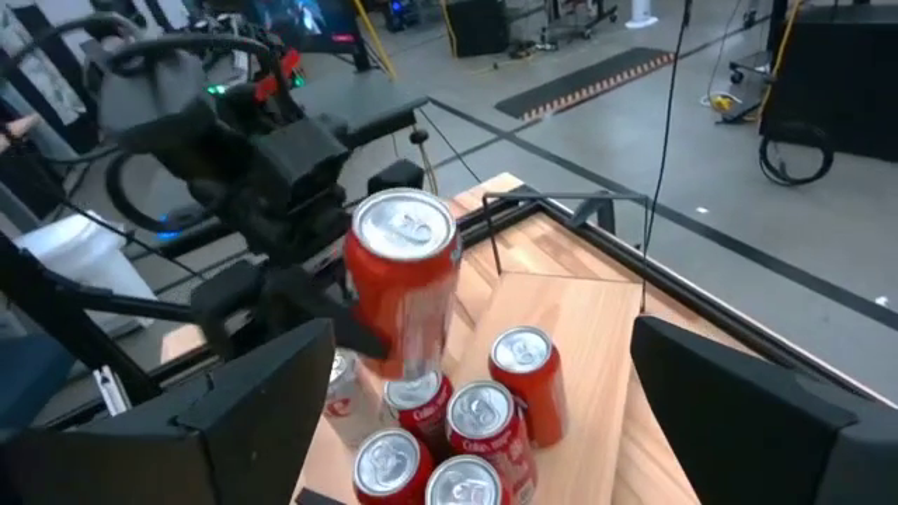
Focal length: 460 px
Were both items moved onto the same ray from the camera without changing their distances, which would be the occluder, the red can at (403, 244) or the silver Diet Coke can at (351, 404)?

the red can

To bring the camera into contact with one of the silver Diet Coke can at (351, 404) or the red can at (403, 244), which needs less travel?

the red can

